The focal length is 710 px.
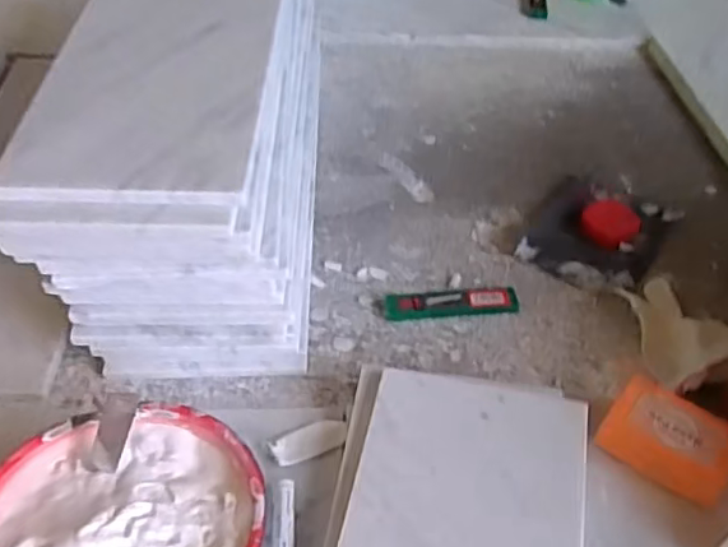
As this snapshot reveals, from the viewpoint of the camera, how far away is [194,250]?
0.481 meters

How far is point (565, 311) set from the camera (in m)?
0.622

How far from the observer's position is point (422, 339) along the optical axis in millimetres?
595

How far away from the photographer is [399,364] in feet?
1.898

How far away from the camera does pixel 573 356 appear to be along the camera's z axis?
1.910ft

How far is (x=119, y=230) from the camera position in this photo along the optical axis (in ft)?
1.534

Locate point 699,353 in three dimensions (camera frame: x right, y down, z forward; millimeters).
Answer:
(272, 65, 546)

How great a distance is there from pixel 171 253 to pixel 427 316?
0.224 meters

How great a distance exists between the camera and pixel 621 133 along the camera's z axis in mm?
821

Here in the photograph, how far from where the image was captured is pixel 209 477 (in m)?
0.465

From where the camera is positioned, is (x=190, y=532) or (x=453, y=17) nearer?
(x=190, y=532)

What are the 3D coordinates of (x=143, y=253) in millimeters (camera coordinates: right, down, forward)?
(-139, -10, 483)

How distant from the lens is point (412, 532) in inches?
17.10

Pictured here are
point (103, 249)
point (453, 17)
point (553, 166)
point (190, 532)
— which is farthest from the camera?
point (453, 17)

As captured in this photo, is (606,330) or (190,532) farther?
(606,330)

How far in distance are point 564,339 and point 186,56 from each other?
1.222 ft

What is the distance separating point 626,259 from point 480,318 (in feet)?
0.556

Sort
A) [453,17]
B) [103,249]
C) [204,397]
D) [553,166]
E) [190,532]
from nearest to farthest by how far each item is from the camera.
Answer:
[190,532] → [103,249] → [204,397] → [553,166] → [453,17]

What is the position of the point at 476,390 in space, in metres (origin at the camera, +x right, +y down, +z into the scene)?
(0.084, 0.088, 0.513)

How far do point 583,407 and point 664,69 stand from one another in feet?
1.895

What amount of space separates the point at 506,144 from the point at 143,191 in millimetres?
457

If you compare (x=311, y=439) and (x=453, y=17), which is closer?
(x=311, y=439)

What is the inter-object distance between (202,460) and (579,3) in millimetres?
832
